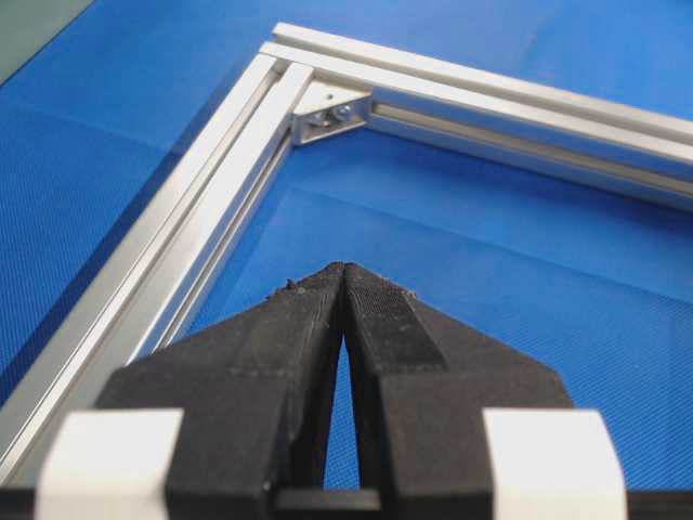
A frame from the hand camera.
how far away is pixel <264, 122> from the camera in this shot
(Unit: centimeters)
35.0
Find the difference in distance from the camera, pixel <526, 62> versus pixel <595, 369>. (Unit: centimeters)
15.8
Can you tell if pixel <247, 183> is more than 70 cm away from the camera? Yes or no?
no
